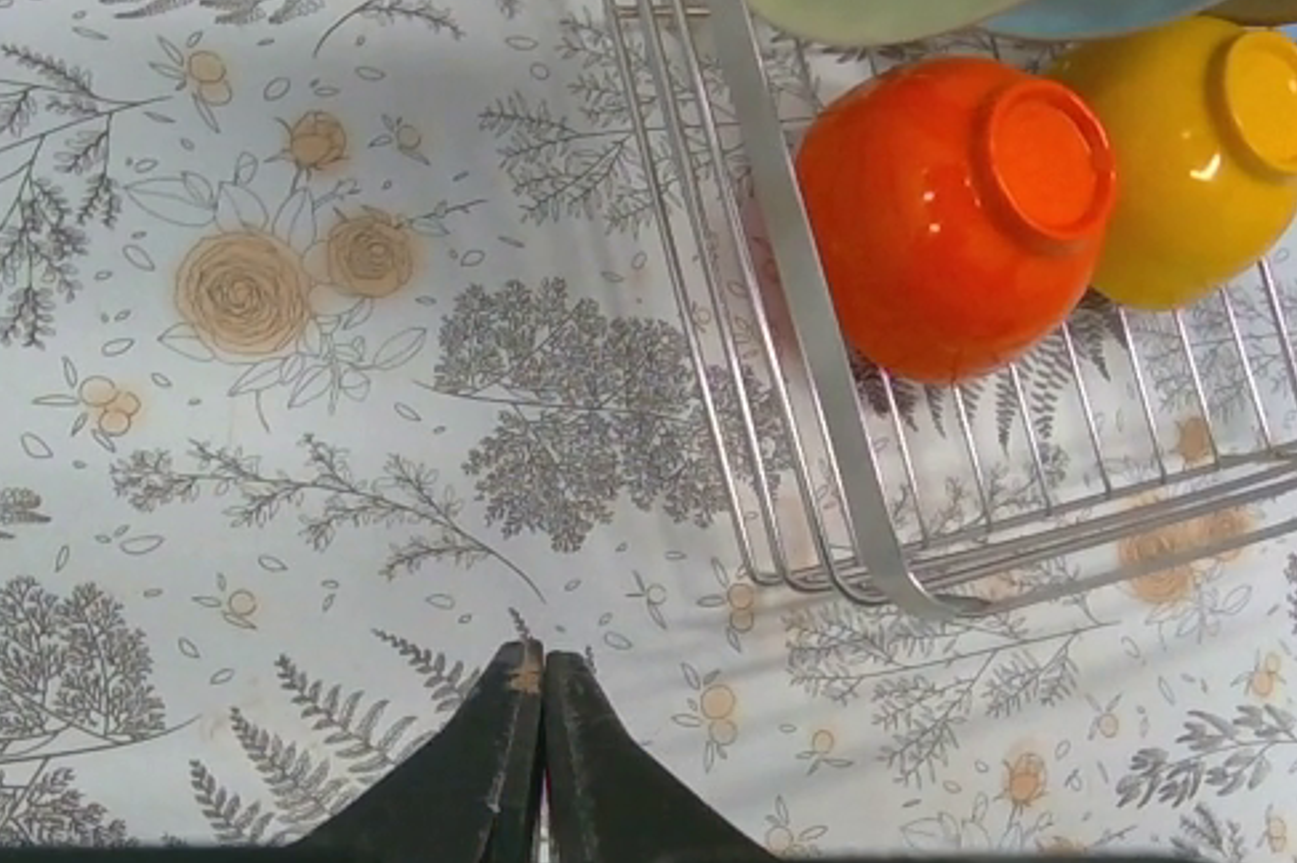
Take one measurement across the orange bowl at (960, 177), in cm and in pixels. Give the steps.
Real size ≈ 9.8 cm
Edges: (925, 61), (1010, 358)
Apparent size = √((1010 - 925)² + (358 - 61)²) = 309 px
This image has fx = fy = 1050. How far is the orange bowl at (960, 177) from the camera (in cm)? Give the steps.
Depth = focal length × real size / apparent size = 1050 × 9.8 / 309 = 33.3 cm
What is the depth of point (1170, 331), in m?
0.445
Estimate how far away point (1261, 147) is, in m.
0.348
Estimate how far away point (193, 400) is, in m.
0.303
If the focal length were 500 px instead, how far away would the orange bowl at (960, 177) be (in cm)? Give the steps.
Depth = focal length × real size / apparent size = 500 × 9.8 / 309 = 15.9 cm
